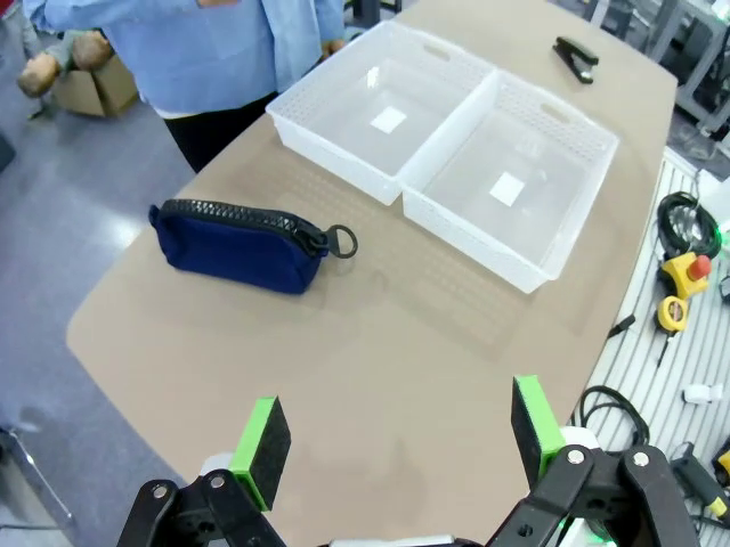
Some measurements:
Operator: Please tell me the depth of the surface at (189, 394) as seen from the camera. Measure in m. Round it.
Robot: 0.44 metres.
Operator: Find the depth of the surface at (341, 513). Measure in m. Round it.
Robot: 0.40 metres.
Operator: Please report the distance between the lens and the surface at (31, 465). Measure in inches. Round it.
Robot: 46 inches.
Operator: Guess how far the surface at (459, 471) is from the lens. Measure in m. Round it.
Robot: 0.41 metres.
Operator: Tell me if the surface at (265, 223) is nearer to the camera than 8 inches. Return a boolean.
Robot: False
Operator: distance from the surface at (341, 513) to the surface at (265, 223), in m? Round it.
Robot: 0.32 metres.
